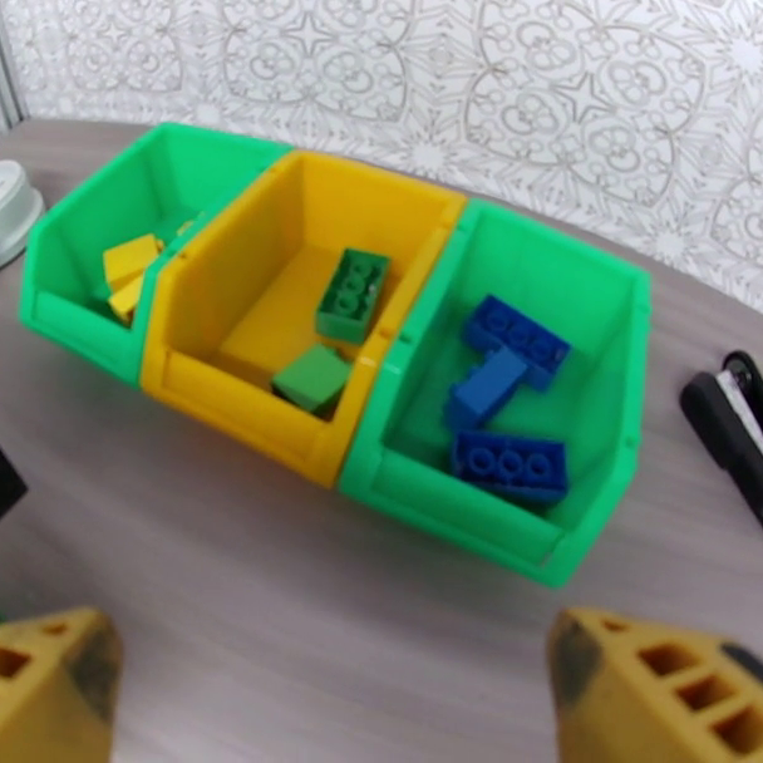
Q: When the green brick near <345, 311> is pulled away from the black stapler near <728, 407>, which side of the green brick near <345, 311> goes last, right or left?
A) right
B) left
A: A
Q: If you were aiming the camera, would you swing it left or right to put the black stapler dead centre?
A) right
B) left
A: A
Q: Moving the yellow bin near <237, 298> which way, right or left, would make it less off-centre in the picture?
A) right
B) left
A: A
